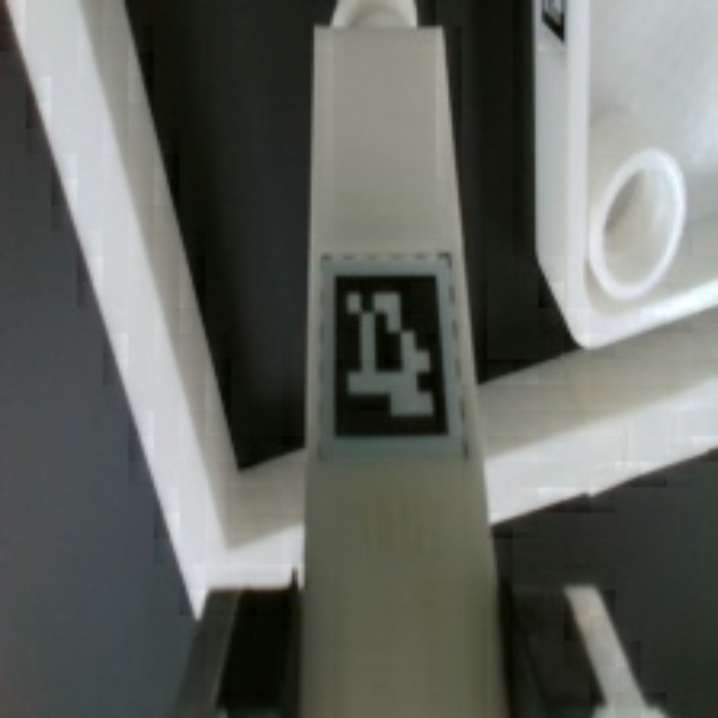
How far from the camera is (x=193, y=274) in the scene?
0.208 metres

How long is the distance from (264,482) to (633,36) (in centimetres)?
18.0

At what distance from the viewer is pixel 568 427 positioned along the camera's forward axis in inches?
8.14

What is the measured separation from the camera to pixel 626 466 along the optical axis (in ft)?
0.697

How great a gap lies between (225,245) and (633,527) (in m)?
0.217

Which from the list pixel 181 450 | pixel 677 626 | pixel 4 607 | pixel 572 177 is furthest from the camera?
pixel 677 626

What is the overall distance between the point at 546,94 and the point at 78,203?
161mm

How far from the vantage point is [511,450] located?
0.681ft

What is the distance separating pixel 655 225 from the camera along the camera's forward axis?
18.9 cm

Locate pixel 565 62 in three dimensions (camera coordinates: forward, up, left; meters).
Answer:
(0.164, 0.053, -0.065)

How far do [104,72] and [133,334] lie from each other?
52 mm

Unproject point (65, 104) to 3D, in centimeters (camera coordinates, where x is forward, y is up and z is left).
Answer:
(15.5, 4.3, 9.1)

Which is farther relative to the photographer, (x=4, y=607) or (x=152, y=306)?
(x=4, y=607)

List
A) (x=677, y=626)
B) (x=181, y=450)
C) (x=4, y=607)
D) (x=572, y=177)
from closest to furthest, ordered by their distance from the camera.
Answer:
(x=572, y=177)
(x=181, y=450)
(x=4, y=607)
(x=677, y=626)

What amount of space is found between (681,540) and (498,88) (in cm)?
18.0

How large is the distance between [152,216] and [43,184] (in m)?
0.050

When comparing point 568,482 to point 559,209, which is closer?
point 559,209

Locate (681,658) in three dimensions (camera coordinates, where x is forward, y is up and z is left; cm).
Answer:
(29.9, -10.1, -18.7)

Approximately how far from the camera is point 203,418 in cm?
20.6

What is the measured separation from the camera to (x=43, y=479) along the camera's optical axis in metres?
0.234

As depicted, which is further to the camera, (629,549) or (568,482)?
(629,549)

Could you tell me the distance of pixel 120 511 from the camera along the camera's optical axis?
24.3cm

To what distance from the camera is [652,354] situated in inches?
8.55
